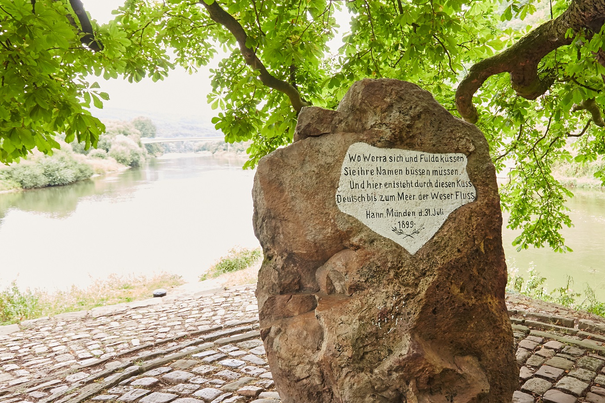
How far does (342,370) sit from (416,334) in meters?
0.56

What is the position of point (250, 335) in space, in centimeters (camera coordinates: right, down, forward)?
(-58, 170, 520)

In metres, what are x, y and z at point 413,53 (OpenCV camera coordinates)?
(1.17, -1.53, 3.99)

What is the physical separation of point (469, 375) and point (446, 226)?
43.3 inches

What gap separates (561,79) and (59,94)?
482 cm

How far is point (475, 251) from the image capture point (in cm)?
276

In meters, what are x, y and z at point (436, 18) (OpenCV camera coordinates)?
(1.42, -1.90, 3.95)

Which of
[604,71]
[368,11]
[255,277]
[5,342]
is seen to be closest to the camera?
[604,71]

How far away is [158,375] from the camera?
4448 mm

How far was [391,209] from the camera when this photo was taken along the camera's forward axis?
2895mm

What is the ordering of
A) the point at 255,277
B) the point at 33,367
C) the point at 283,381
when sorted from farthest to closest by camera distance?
the point at 255,277
the point at 33,367
the point at 283,381

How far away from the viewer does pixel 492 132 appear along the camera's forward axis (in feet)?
20.1

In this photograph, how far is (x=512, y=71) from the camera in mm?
4487

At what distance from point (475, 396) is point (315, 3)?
4.24m

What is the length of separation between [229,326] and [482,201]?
396 centimetres

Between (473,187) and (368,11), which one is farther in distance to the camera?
(368,11)

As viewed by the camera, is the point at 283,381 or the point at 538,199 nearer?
the point at 283,381

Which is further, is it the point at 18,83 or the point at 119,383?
the point at 119,383

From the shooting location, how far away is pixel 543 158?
6311 millimetres

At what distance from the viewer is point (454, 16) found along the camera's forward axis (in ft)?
14.1

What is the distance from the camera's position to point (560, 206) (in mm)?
6034

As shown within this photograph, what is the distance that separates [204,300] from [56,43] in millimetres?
5151

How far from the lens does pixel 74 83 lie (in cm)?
309
